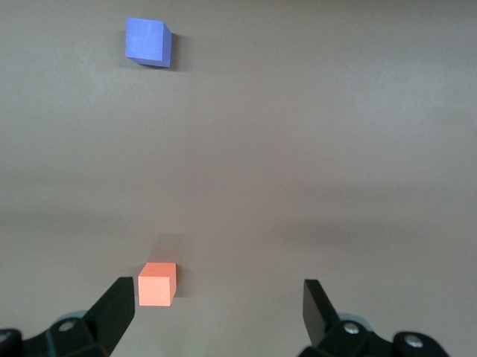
With y measured upward from the image's bottom edge, is the y of the blue block @ 147,36 greater than the y of the orange block @ 156,280? yes
Could the gripper sweep through the whole left half of the photo and hit the blue block @ 147,36? yes
